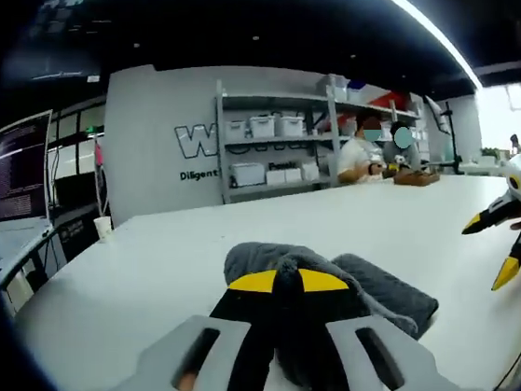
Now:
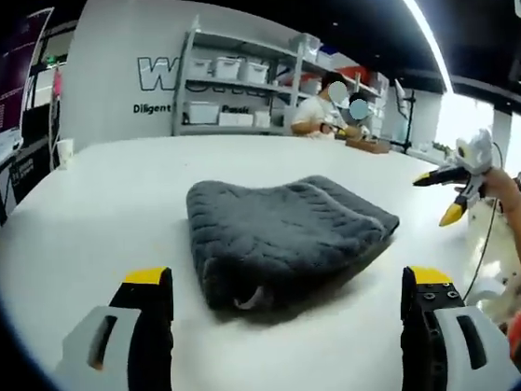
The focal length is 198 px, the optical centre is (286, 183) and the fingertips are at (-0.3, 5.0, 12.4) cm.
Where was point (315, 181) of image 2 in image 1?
[346, 262]
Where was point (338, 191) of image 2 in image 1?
[370, 275]
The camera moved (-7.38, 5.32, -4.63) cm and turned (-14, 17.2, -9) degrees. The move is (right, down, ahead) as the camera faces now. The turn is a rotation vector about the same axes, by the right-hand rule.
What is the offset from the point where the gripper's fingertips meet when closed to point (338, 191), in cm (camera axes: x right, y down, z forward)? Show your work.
Same point in image 1: (370, 275)
Lens distortion: too large to triangulate
Depth by eye ≈ 32.7 cm
Right of the camera ≈ 8.9 cm
Down from the camera ≈ 1.3 cm
Offset = (right, down, depth) − fingertips = (8.9, 1.3, 32.7) − (-0.3, 5.0, 12.4) = (9.2, -3.7, 20.3) cm
Between the fingers? no
